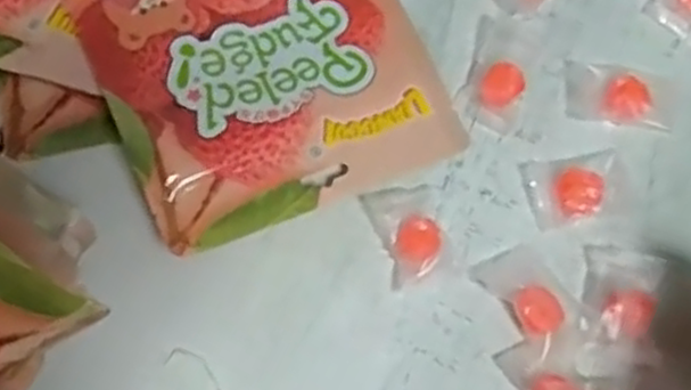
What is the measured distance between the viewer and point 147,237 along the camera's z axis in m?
0.384

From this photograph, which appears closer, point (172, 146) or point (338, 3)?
point (172, 146)

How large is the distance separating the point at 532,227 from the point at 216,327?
0.157 m

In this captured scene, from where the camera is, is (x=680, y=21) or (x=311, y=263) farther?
(x=680, y=21)

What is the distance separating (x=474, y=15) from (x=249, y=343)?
0.665ft

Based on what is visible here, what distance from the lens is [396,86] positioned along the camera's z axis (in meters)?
0.405

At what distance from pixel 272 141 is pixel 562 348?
164 mm

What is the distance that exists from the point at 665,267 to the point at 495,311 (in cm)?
8.2

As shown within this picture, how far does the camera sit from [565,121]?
41.1cm

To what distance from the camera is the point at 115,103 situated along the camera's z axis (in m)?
0.374

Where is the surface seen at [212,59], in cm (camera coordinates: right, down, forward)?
(-6.4, -6.5, 39.3)

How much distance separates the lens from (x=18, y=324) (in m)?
0.286

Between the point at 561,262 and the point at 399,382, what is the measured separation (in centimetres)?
9.6

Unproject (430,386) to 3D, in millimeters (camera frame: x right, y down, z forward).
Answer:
(39, 87, 372)

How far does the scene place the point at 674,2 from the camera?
16.59 inches

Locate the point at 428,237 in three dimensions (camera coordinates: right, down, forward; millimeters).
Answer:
(38, 20, 378)

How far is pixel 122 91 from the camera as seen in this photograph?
0.377 m

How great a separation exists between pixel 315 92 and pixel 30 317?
0.561ft

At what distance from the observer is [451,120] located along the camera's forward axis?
0.408 meters

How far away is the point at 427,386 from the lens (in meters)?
0.372
